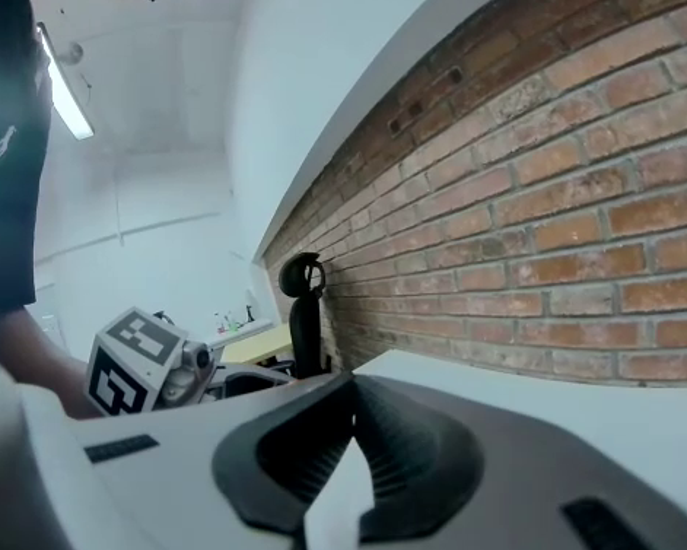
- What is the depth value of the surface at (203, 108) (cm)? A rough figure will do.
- 169 cm
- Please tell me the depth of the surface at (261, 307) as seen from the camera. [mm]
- 2210 mm
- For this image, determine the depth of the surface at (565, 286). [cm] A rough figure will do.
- 25 cm
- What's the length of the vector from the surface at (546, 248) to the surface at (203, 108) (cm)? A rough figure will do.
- 274 cm
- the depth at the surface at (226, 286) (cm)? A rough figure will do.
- 212 cm
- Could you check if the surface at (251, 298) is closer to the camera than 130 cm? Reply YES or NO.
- NO
